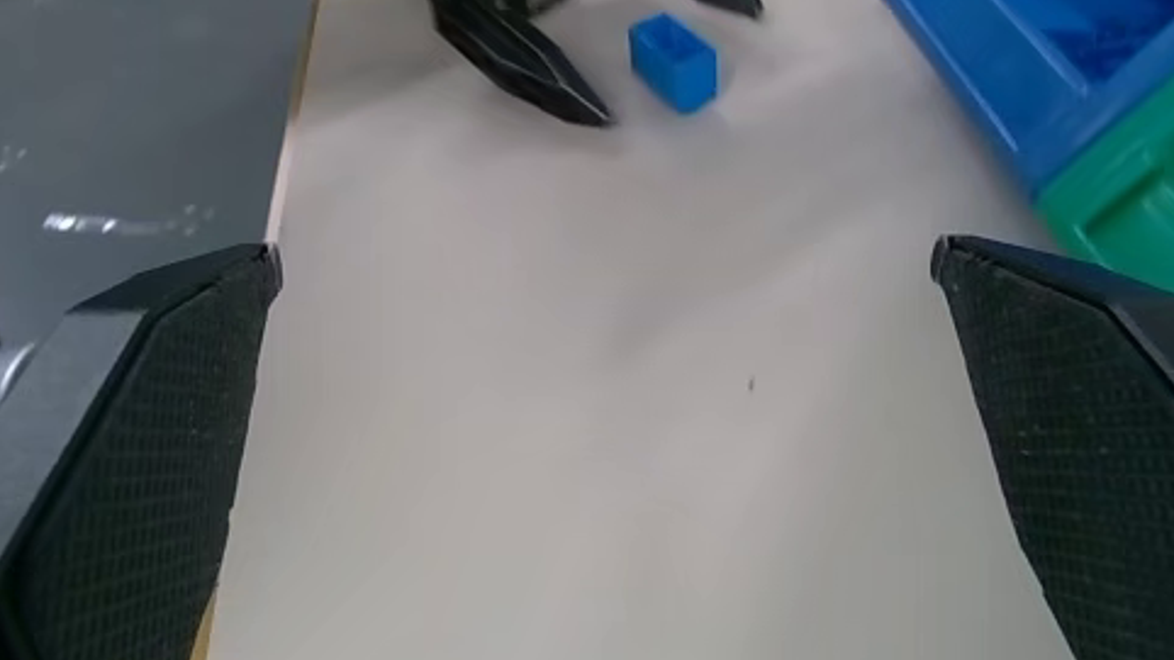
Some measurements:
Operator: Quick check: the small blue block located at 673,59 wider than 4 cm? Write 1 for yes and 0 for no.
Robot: 0
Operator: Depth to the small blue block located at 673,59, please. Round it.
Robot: Around 33 cm.
